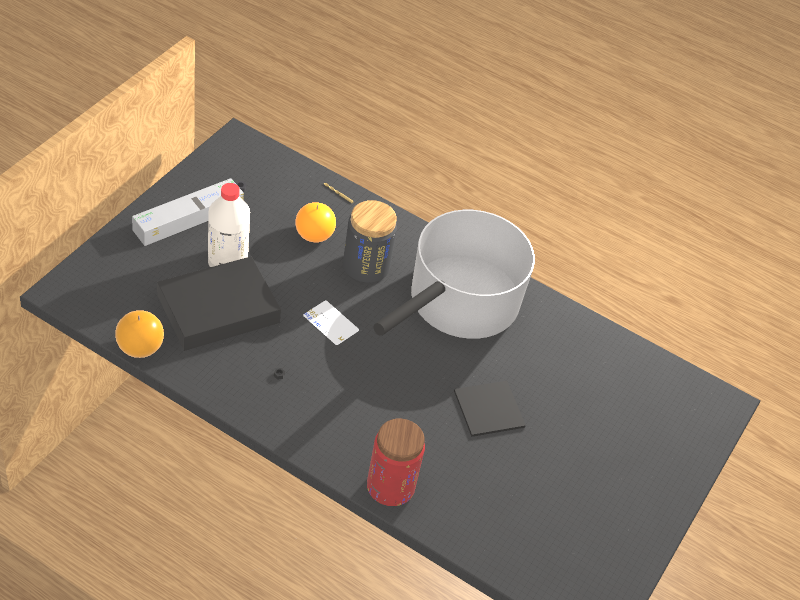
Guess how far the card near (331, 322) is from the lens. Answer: 2.22 m
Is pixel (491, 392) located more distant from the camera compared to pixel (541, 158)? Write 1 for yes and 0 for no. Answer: 0
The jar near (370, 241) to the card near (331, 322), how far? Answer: 0.15 m
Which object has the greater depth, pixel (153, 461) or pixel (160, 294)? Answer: Pixel (153, 461)
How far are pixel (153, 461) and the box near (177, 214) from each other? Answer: 0.72 m
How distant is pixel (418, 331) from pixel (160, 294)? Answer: 0.44 m
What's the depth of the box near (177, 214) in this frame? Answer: 2.29 m
